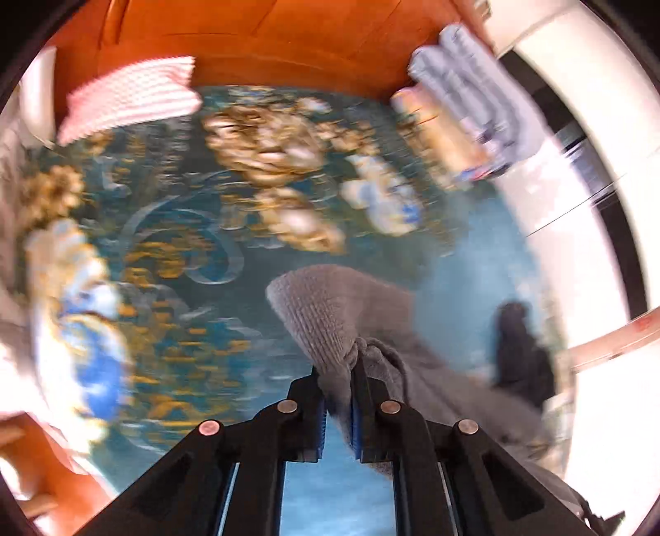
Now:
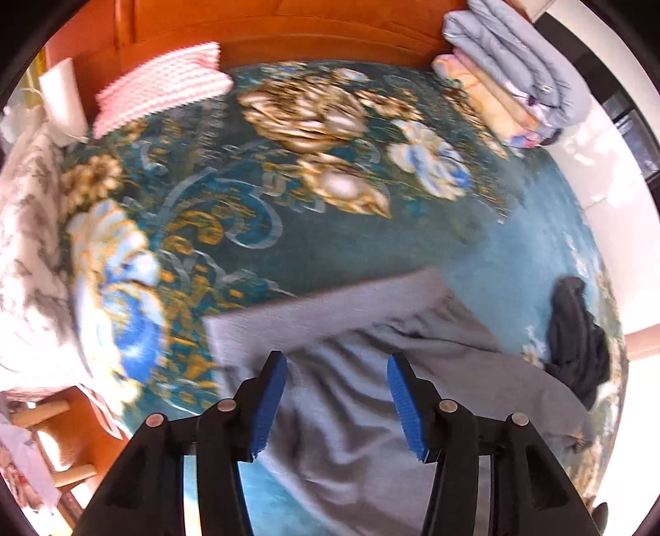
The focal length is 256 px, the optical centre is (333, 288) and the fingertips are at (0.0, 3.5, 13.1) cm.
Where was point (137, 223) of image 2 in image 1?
[97, 249]
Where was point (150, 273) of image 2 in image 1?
[110, 306]
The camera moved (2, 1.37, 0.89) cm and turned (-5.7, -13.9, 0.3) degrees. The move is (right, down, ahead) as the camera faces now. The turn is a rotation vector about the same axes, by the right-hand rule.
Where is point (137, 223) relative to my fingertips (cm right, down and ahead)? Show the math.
Same point in image 1: (97, 249)
Lens distortion: too large to triangulate
Depth by eye: about 21.4 cm
Right of the camera: about -21.6 cm
Down from the camera: about -7.3 cm
Offset = (right, down, depth) - fingertips = (-21.6, -7.3, 21.4) - (0.0, 3.5, 13.1) = (-21.6, -10.8, 8.3) cm
Would closing now pinch that exact spot? no
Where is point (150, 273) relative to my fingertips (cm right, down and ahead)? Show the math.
Same point in image 1: (110, 306)
Lens distortion: too large to triangulate
Depth by eye: about 20.9 cm
Right of the camera: about -18.4 cm
Down from the camera: about -1.5 cm
Offset = (right, down, depth) - fingertips = (-18.4, -1.5, 20.9) - (0.0, 3.5, 13.1) = (-18.4, -5.0, 7.8) cm
Would closing now pinch that exact spot? no
